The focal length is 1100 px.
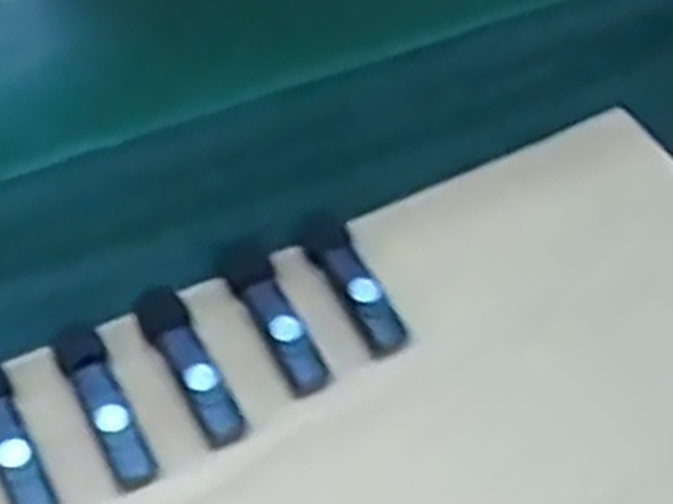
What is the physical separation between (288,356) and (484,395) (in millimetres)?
72

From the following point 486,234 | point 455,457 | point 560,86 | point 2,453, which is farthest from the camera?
point 560,86

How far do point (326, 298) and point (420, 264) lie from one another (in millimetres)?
38

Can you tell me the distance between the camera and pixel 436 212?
43.7cm

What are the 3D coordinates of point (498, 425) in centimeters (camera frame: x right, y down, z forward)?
(5.7, 6.2, 40.4)

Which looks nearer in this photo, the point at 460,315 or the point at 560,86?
the point at 460,315

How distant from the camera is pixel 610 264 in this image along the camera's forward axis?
0.438 metres

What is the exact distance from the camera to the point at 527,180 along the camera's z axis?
449mm

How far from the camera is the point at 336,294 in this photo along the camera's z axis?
414 mm

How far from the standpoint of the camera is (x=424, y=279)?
1.378ft

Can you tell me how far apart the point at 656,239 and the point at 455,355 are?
0.316ft

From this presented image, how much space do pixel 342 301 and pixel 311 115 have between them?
0.101 m

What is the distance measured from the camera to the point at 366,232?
42.7 centimetres

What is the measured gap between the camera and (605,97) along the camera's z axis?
0.513 metres

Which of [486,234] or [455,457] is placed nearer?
[455,457]

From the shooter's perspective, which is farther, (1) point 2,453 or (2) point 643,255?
(2) point 643,255

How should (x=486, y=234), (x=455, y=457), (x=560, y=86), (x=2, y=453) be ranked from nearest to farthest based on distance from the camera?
(x=2, y=453) → (x=455, y=457) → (x=486, y=234) → (x=560, y=86)

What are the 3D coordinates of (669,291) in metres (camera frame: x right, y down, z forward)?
(0.124, 0.015, 0.433)

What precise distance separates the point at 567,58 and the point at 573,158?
7.7 centimetres

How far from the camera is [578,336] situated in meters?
0.422

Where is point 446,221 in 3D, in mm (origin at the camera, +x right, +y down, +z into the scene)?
(42, -12, 436)

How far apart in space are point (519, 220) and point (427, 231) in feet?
0.128

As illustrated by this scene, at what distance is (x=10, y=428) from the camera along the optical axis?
36.2 cm
